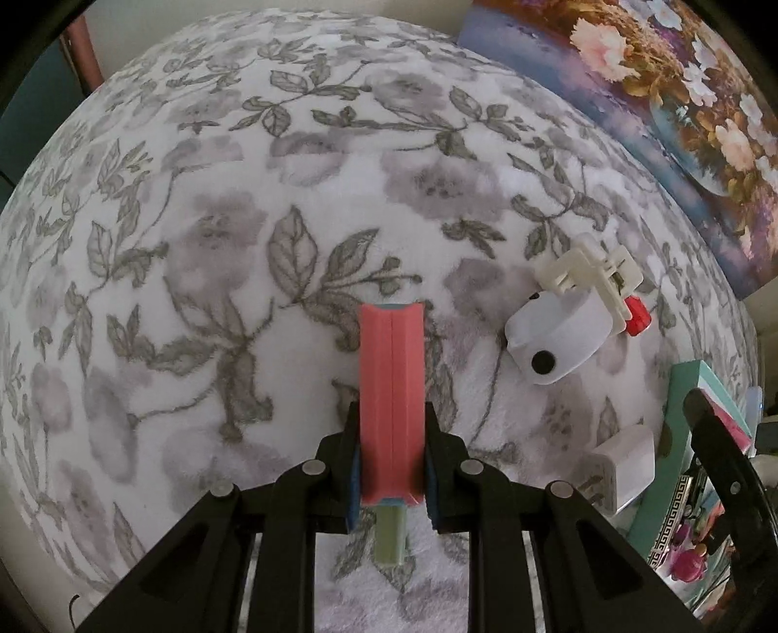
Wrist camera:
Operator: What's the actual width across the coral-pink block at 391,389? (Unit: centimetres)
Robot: 2.1
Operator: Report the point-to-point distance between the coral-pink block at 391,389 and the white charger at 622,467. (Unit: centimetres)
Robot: 13.6
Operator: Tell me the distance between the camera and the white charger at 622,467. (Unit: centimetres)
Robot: 11.1
